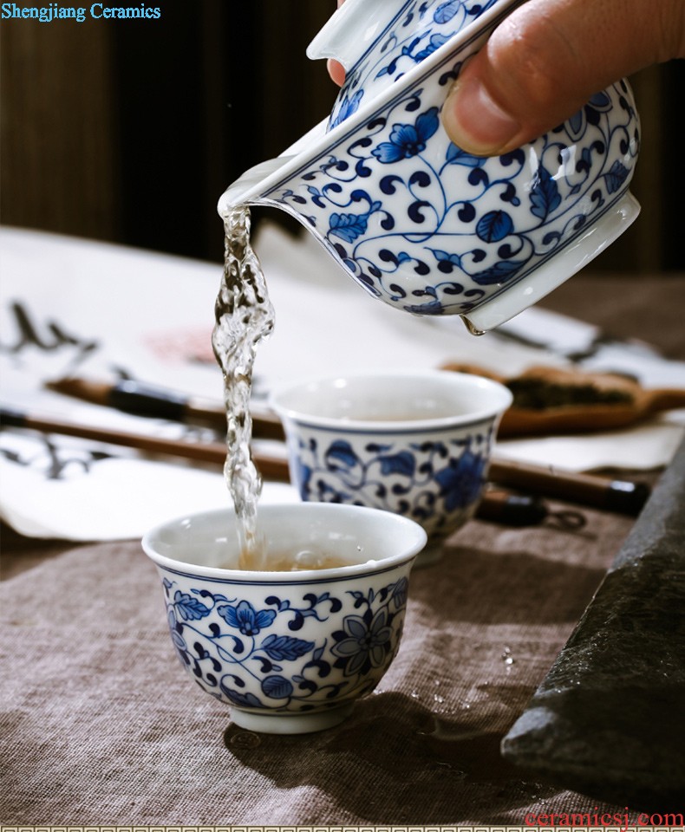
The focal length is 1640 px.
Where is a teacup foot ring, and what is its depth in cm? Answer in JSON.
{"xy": [290, 720], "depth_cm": 38.8}
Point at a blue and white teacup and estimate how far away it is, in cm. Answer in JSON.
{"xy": [288, 609], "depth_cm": 37.5}
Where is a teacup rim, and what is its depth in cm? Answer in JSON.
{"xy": [286, 576], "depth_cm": 37.1}
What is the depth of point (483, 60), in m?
0.351
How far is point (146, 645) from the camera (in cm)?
44.4
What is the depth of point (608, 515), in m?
0.559
